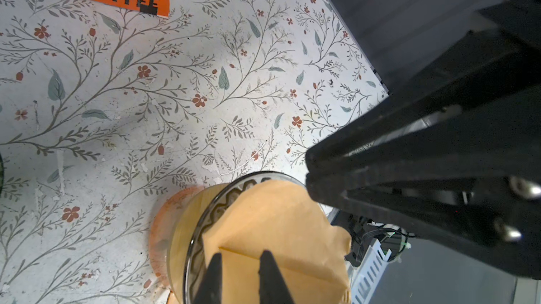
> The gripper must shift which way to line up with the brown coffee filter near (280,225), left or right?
right
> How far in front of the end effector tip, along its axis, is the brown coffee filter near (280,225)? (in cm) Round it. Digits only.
4
